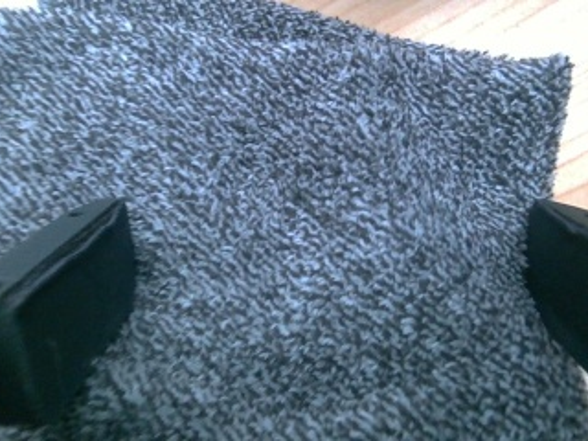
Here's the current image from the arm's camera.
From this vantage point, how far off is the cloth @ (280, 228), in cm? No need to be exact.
about 9 centimeters
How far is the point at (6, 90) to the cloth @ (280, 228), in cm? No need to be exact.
about 7 centimeters
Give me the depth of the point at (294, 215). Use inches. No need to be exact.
about 3 inches
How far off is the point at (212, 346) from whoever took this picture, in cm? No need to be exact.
about 8 centimeters
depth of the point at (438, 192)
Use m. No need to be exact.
about 0.09 meters
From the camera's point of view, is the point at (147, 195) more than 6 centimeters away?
yes
